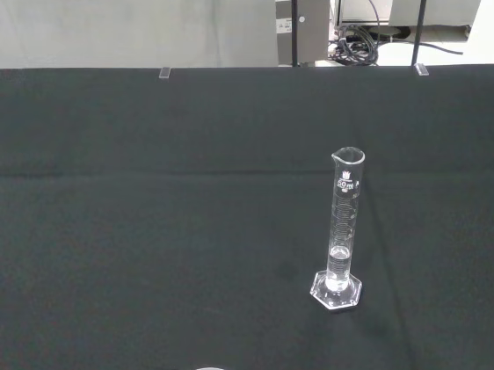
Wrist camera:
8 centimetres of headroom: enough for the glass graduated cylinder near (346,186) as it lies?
no
